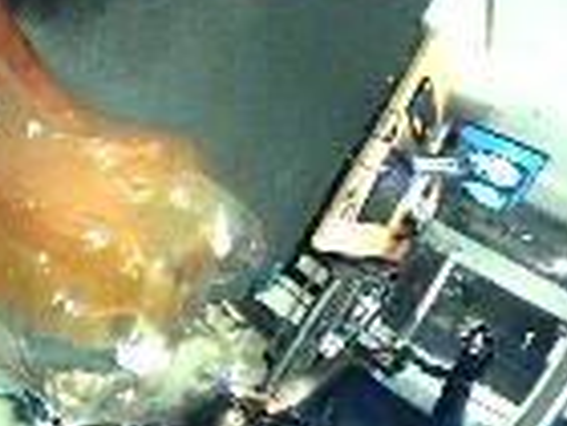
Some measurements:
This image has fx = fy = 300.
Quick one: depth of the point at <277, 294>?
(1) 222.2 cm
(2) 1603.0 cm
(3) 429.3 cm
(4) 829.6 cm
(1) 222.2 cm
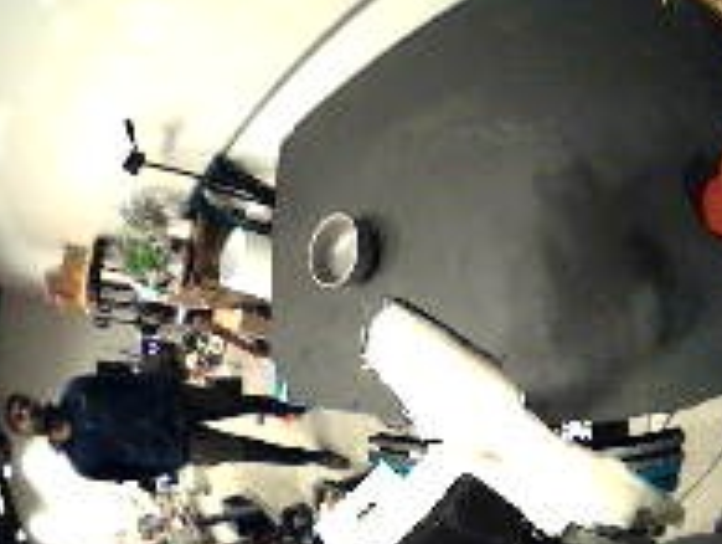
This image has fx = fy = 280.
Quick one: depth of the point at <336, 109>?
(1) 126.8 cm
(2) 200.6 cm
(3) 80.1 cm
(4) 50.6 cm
(3) 80.1 cm
